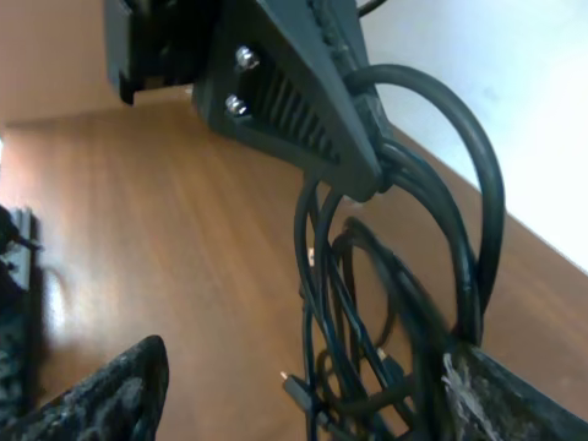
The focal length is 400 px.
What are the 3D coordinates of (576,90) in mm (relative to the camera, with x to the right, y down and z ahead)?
(412, -190, 556)

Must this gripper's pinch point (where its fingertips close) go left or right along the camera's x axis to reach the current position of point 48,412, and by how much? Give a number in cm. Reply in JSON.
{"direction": "left", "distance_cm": 4.1}

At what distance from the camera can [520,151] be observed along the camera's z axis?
66.1 cm

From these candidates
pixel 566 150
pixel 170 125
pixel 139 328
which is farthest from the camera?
pixel 170 125

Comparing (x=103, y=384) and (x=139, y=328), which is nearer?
(x=103, y=384)

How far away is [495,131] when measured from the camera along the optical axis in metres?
0.699

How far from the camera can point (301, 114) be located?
0.451 feet

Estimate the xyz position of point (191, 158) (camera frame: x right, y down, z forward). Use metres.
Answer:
(-0.201, -0.122, 0.795)

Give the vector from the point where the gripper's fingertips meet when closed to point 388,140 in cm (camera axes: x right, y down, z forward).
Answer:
(2.6, -6.0, 2.9)

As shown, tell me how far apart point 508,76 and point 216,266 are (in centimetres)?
57.0

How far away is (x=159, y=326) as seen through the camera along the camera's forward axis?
49.4 centimetres

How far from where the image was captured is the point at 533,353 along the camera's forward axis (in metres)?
0.485

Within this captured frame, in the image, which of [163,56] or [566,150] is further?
[566,150]

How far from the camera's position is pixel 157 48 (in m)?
0.140

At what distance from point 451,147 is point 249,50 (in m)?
0.758

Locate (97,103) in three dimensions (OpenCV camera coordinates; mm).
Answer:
(-445, -265, 917)

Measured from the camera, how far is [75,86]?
87.7 centimetres

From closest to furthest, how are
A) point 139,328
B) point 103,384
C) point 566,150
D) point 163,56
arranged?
point 103,384 → point 163,56 → point 139,328 → point 566,150

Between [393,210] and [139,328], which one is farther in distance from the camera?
[393,210]

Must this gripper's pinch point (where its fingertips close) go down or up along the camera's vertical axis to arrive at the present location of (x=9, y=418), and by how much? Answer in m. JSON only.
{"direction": "down", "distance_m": 0.153}

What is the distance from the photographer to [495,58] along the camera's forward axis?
2.181 ft

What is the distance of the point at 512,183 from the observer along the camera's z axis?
0.689m

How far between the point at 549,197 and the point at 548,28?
0.260 m

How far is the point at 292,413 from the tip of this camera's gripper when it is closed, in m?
0.366

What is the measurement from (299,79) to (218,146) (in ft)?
2.410

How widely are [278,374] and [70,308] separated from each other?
27.7 cm

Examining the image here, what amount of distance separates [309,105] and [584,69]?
600 mm
